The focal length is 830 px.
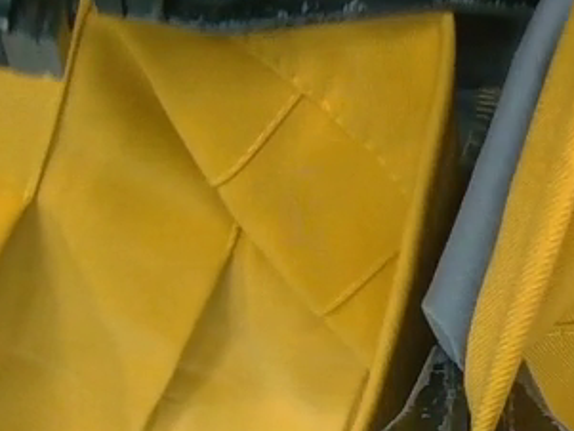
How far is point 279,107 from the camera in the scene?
0.561 feet

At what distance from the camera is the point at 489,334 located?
0.349 ft

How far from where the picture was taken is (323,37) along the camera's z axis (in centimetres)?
16.1

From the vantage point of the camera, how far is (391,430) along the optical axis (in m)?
0.100

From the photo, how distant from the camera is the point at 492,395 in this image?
100 millimetres

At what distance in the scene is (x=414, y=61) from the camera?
0.502 ft

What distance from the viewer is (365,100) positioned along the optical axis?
0.162 meters

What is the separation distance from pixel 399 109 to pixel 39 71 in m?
0.063

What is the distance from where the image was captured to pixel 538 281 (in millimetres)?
102

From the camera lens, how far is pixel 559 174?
0.101 metres

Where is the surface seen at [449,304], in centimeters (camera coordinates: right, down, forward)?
(2.5, 1.3, 12.3)

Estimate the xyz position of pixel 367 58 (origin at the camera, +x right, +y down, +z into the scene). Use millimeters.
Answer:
(16, -30, 158)

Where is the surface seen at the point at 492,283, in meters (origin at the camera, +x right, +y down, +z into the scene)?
(0.028, 0.009, 0.110)
